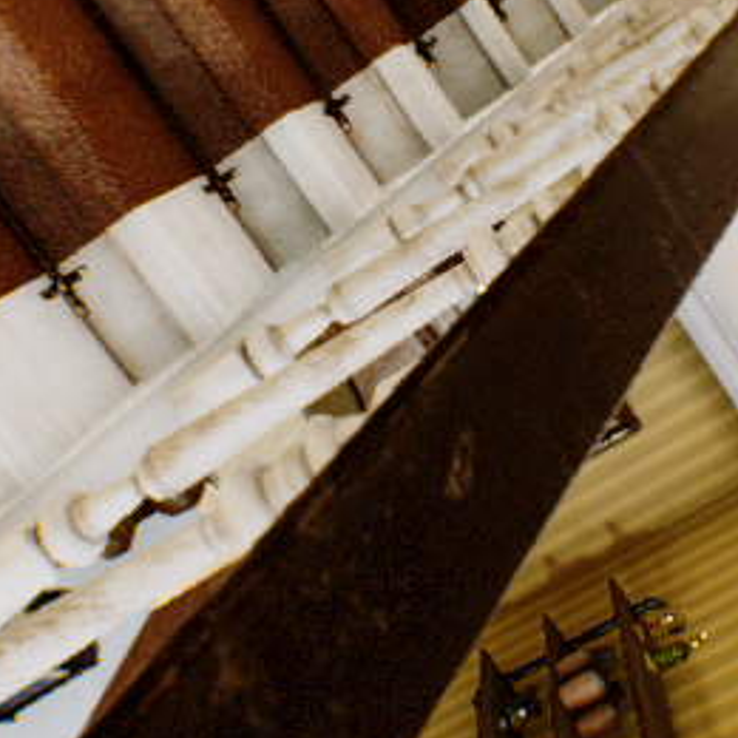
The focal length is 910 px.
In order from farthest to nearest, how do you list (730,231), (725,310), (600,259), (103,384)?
(725,310) > (730,231) > (103,384) > (600,259)

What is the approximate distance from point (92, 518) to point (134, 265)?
0.59 m

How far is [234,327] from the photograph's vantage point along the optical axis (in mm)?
1617

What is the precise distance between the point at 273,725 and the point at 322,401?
219 centimetres

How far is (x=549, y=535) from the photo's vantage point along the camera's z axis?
20.1 ft

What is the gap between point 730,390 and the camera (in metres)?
5.50

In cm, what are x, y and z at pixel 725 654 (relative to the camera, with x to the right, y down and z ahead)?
(182, 140, 478)

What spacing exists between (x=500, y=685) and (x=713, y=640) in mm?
1225

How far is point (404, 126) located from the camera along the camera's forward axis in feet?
7.10

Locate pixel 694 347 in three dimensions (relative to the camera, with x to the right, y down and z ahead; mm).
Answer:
(2012, -162, 5523)

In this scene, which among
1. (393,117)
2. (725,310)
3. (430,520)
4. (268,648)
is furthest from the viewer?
(725,310)

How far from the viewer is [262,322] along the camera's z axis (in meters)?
1.50

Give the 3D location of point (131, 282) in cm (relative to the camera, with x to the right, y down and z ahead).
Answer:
(-43, -17, 168)

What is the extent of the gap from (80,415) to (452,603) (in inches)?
45.2

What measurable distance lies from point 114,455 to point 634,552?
509 centimetres

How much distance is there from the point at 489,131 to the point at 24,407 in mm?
1108

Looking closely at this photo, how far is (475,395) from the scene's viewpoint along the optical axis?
0.60 metres

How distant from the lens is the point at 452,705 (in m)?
5.94

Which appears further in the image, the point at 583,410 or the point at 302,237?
the point at 302,237

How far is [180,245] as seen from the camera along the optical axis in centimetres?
165

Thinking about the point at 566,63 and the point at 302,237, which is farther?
the point at 566,63

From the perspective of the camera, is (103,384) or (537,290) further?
(103,384)

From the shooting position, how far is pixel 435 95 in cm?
221
